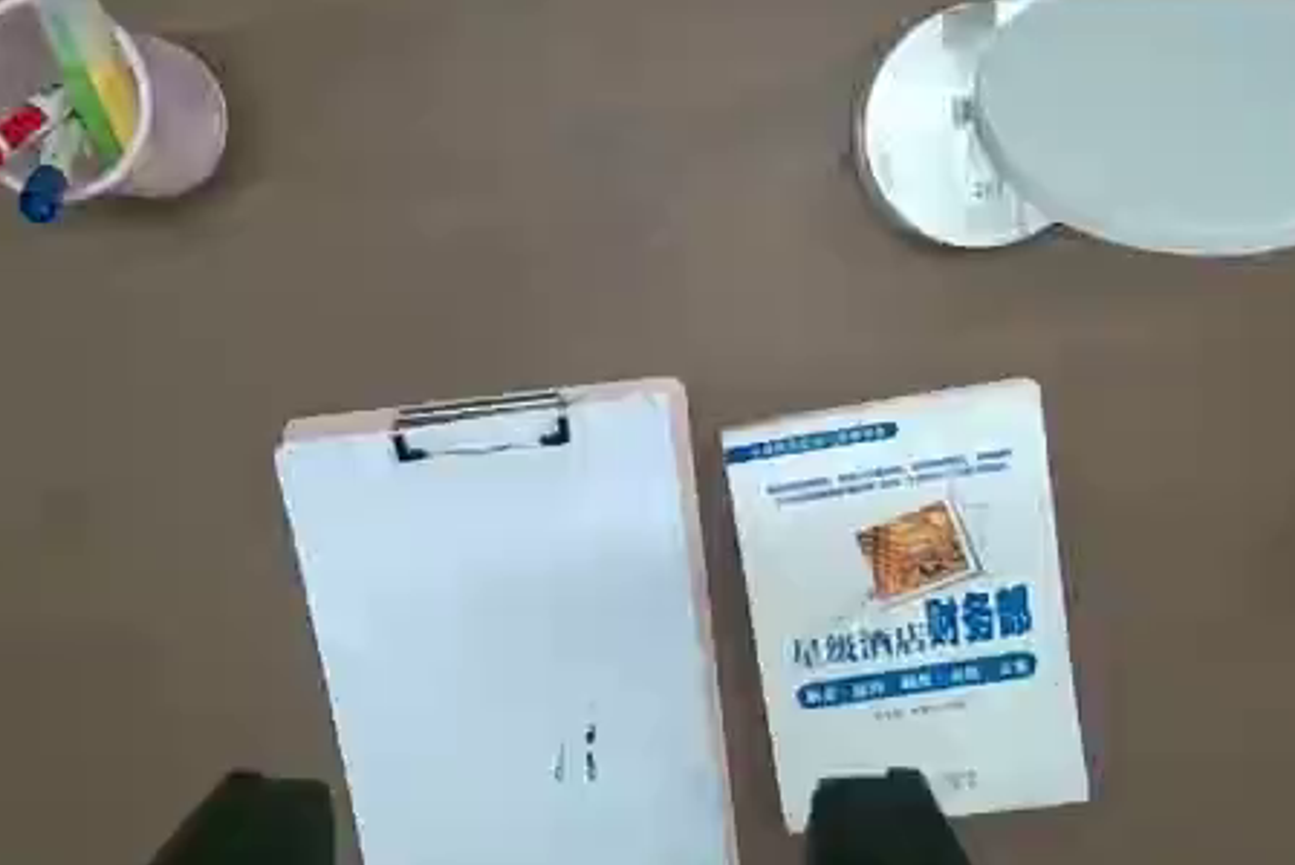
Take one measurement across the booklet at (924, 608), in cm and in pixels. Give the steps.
True span: about 16.9 cm
Edge pixels: (753, 633), (1062, 589)
Apparent span = sqrt((1062 - 753)^2 + (633 - 589)^2) = 312 px
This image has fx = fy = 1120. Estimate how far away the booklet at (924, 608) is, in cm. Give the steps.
Distance = focal length * true span / apparent span = 1120 * 16.9 / 312 = 60.7 cm
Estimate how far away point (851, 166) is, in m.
0.582
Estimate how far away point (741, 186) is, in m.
0.585
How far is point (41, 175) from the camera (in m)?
0.483
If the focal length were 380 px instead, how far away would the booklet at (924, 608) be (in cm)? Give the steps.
Distance = focal length * true span / apparent span = 380 * 16.9 / 312 = 20.6 cm
